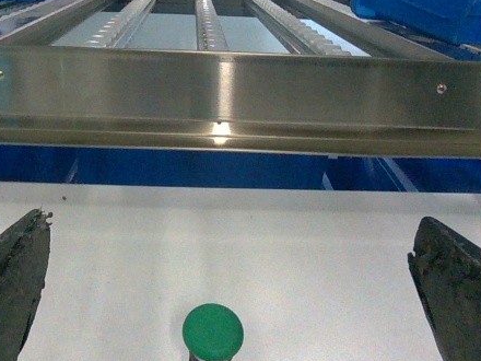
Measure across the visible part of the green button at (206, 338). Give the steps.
True size ≈ 3.6 cm
Edges: (183, 334), (242, 346)
Apparent size = √((242 - 183)² + (346 - 334)²) = 60 px
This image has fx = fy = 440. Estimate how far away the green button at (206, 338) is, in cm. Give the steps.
Distance = focal length · true size / apparent size = 440 · 3.6 / 60 = 26.4 cm
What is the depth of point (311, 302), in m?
0.377
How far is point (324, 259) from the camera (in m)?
0.421
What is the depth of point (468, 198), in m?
0.524
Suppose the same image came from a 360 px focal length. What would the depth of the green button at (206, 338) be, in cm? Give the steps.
Distance = focal length · true size / apparent size = 360 · 3.6 / 60 = 21.6 cm
